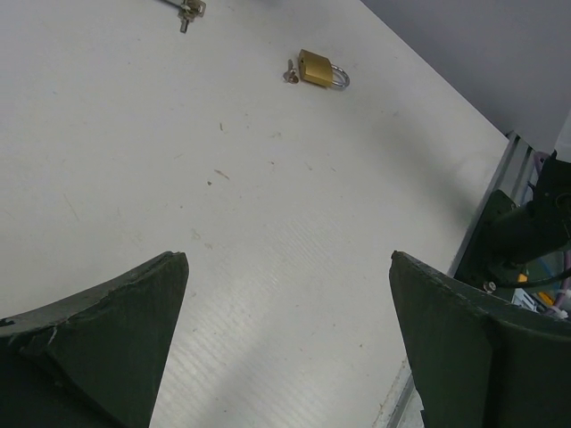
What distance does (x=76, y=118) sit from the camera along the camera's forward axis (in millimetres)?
284

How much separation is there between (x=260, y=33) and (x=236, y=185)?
24.5cm

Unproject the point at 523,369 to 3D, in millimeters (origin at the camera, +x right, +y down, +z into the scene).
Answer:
(44, 28, 64)

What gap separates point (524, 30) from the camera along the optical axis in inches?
21.66

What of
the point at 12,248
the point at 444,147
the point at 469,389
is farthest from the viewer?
the point at 444,147

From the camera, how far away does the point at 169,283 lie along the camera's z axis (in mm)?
132

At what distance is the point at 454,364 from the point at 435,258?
0.315 m

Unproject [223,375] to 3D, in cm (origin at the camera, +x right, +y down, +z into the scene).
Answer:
(-4.3, 10.8, 23.9)

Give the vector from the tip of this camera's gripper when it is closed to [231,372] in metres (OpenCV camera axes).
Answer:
(-0.038, 0.089, 0.092)

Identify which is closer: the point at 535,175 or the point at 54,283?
the point at 54,283

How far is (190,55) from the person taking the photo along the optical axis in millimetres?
375

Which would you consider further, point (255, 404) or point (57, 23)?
point (57, 23)

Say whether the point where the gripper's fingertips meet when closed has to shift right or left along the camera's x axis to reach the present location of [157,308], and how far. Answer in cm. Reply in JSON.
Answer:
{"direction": "left", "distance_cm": 4.4}

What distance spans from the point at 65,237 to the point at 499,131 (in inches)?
25.75

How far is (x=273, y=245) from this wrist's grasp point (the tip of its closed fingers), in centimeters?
15.5

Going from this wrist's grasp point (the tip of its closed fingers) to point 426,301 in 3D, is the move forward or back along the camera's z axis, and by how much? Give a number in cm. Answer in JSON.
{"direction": "back", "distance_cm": 4.1}

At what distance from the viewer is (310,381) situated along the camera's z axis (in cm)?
26.1

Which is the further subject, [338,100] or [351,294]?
[338,100]

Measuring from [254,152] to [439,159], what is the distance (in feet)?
0.904

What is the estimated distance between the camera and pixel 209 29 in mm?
408

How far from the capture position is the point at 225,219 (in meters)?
0.297

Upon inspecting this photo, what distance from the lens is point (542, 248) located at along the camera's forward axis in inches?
14.68

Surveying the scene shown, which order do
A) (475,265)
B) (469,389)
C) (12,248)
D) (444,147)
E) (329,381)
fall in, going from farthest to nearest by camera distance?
(444,147) > (475,265) > (329,381) > (12,248) > (469,389)

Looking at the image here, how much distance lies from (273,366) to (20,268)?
0.180 m

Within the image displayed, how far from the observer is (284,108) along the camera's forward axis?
1.301 feet

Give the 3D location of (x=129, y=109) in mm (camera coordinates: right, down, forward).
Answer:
(-139, -97, 310)

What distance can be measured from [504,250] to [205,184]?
1.135 feet
